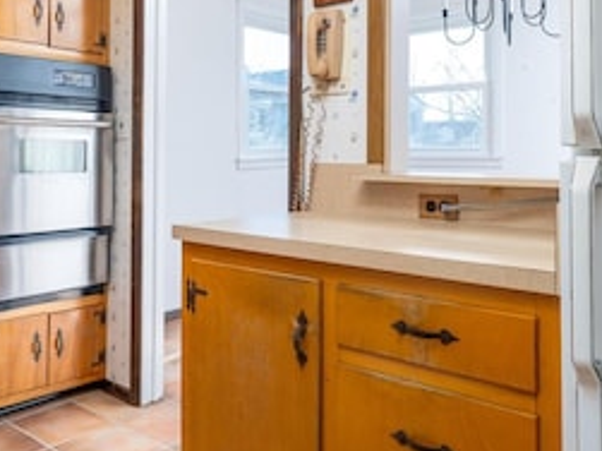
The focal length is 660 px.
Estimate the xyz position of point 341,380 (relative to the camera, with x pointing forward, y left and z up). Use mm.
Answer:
(1586, -78, -345)

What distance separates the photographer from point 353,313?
1551mm

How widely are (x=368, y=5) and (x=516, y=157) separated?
3136mm

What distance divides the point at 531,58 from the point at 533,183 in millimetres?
3319

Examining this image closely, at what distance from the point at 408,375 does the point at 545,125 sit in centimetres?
388

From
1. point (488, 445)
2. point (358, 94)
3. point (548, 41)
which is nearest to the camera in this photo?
point (488, 445)

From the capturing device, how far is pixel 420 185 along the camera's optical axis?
7.15 feet

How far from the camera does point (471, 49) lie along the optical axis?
5127 mm

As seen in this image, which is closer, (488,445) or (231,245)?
(488,445)

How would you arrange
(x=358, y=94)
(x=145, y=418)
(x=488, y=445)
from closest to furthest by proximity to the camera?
(x=488, y=445), (x=358, y=94), (x=145, y=418)

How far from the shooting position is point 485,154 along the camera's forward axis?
513 cm

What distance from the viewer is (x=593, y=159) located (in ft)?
3.94

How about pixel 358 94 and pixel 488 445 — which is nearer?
pixel 488 445

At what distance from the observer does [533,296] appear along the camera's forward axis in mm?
1328

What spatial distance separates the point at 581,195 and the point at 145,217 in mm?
2177

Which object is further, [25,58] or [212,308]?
[25,58]

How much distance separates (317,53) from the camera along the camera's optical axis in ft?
7.65

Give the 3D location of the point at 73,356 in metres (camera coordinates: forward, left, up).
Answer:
(3.08, 1.09, -0.61)

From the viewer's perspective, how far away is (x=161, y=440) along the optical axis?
2.75m

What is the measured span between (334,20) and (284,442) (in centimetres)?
138

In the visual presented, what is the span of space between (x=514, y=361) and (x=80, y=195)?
7.21 feet

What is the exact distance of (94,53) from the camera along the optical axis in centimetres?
302

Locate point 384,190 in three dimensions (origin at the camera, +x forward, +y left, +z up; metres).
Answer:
(2.27, -0.26, 0.12)
